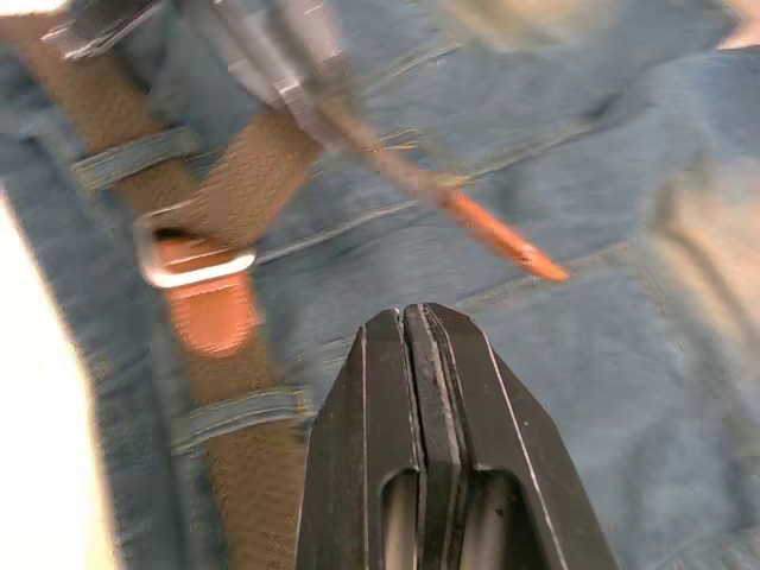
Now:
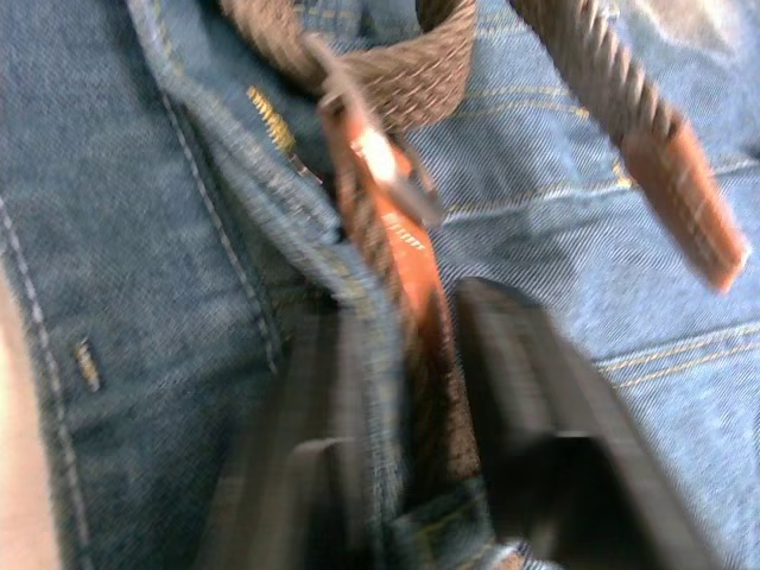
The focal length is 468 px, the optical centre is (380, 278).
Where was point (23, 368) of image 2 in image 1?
[76, 365]
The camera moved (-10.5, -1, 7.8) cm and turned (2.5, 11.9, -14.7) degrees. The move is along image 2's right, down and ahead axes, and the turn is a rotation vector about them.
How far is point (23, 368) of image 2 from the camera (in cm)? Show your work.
Same point in image 1: (76, 365)
Lens distortion: small
With the camera's turn undone = (76, 365) rotated by (-2.5, -11.9, 14.7) degrees = (-107, 295)
Shift in x = -107 - 23 = -130 px
Pixels from centre = -107 - 380 = -487 px
Depth = (focal length * move right - pixels from centre * move ahead) / shift = (468 * (-10.5) - (-487) * 7.8) / (-130) = (-4914 - (-3798.6)) / (-130) = -1115.4 / (-130) = 8.6 cm
